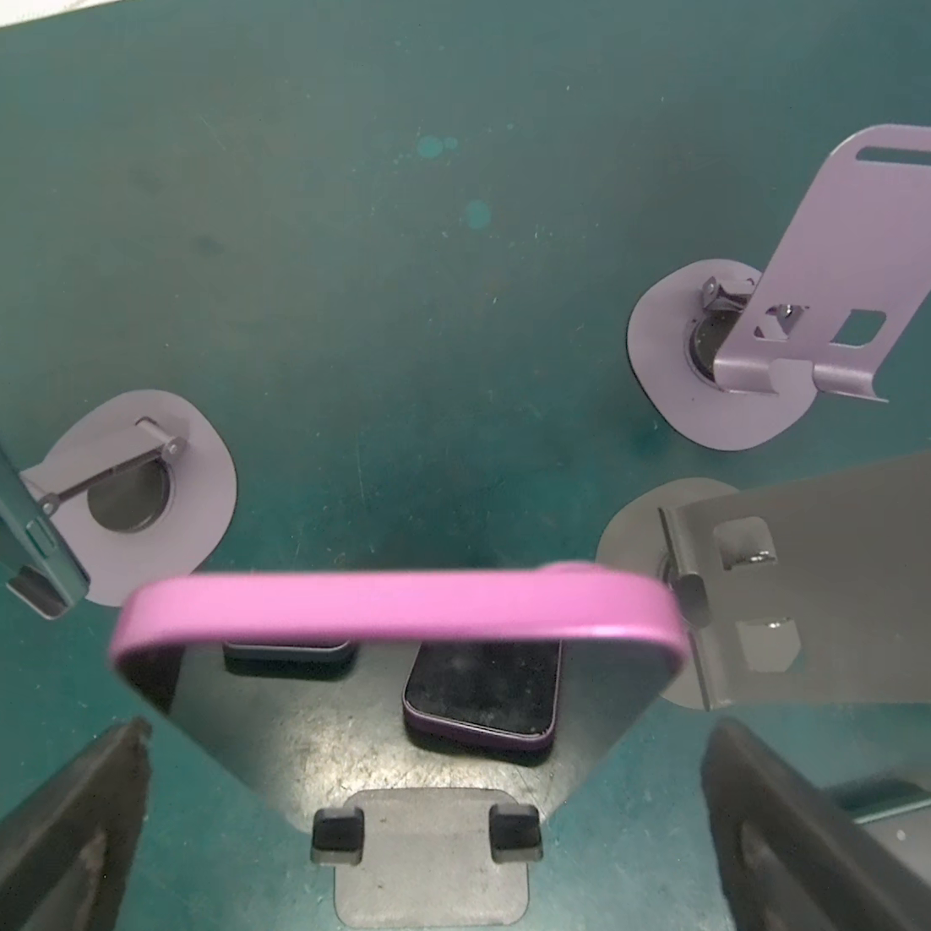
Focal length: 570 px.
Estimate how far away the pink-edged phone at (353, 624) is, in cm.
6.5
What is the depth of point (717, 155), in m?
0.289
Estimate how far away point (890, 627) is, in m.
0.151
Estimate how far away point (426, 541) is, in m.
0.241
